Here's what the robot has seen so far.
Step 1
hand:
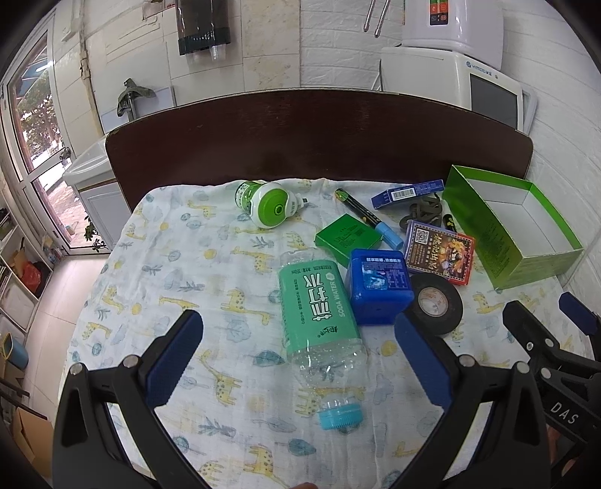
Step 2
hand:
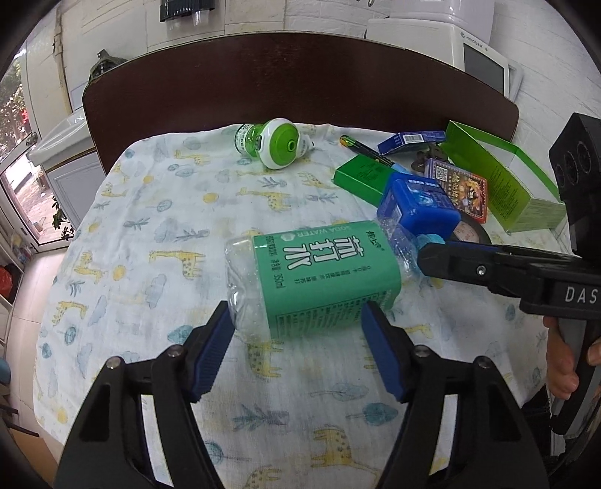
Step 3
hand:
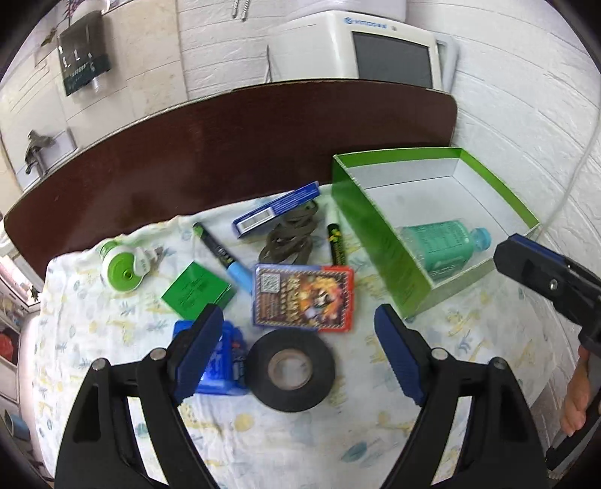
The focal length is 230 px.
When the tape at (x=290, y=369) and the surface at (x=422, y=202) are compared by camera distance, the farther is the surface at (x=422, y=202).
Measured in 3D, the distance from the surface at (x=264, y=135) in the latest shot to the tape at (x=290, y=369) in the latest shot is 25.1 cm.
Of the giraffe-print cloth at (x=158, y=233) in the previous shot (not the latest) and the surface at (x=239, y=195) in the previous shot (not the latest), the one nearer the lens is the giraffe-print cloth at (x=158, y=233) in the previous shot (not the latest).
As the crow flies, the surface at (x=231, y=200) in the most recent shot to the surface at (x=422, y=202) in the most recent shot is 28.9 cm.
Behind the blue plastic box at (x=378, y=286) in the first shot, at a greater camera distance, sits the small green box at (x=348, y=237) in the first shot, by 8.9 cm.
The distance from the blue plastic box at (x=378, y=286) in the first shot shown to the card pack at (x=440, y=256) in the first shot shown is 11.3 cm.
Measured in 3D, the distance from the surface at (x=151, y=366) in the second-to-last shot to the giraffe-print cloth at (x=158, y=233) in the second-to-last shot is 16.9 cm.
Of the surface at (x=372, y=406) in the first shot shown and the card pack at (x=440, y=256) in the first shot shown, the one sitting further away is the card pack at (x=440, y=256) in the first shot shown.
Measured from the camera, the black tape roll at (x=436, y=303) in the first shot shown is 20.5 cm away.
